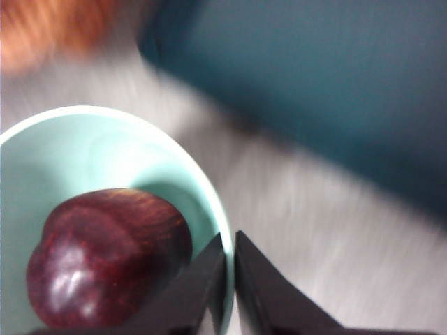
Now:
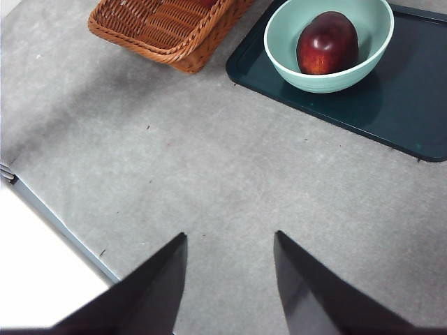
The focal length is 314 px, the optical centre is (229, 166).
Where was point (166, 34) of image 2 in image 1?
out of view
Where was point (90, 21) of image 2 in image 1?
out of view
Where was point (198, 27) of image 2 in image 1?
out of view
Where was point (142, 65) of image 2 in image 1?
out of view
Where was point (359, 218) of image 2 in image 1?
out of view
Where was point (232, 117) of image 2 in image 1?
hidden
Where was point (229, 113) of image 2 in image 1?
hidden
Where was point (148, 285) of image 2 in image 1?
on the gripper
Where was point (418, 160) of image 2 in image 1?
out of view
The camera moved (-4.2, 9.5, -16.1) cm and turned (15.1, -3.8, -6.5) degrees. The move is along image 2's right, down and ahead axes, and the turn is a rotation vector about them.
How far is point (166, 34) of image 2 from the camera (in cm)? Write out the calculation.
Match in image 1: out of view, so can't triangulate
Depth ≈ 45.3 cm
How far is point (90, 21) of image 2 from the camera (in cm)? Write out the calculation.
Match in image 1: out of view, so can't triangulate
Depth ≈ 43.1 cm
